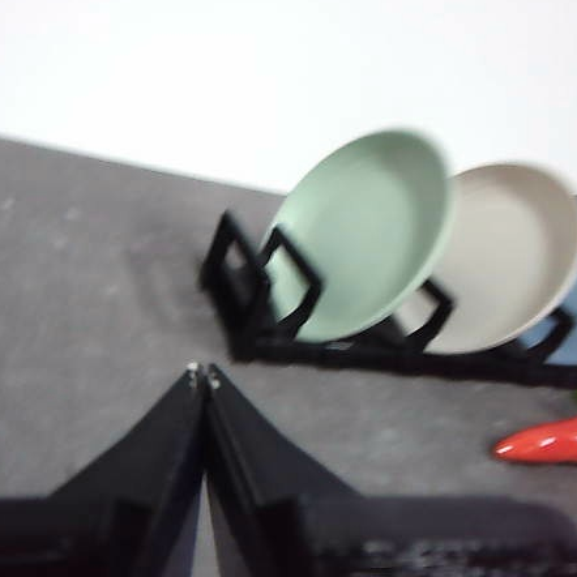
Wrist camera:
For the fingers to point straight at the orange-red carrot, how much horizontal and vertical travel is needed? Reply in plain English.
Translate 27.9 cm right and 22.1 cm down.

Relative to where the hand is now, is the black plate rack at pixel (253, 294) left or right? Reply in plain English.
Looks like right.

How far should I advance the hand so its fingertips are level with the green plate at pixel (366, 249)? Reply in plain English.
37.3 cm from the fingertips.

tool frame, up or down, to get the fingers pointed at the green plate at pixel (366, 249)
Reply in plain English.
In gripper coordinates, the vertical direction toward the green plate at pixel (366, 249) is down.

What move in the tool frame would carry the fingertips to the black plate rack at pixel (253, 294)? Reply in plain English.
The gripper should go 3.9 cm right, 11.0 cm down and 30.6 cm forward.

